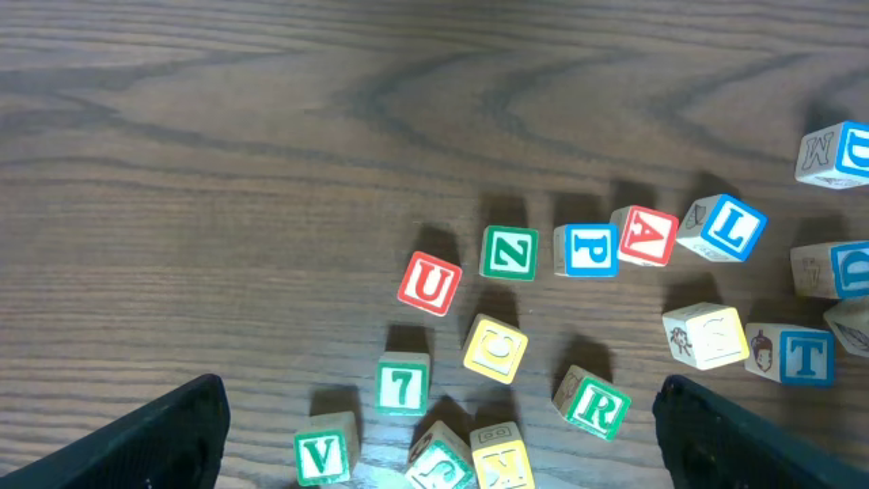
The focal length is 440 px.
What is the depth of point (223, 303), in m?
0.289
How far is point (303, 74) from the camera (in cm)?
29.4
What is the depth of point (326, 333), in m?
0.287
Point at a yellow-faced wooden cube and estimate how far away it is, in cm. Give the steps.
Pixel: (496, 341)
Edge pixels: (467, 338), (521, 360)
Size in pixels = sqrt((521 - 467)^2 + (360 - 338)^2) = 58 px
True size: about 3.3 cm
Distance = focal length * true size / size in pixels = 440 * 3.3 / 58 = 25.0 cm
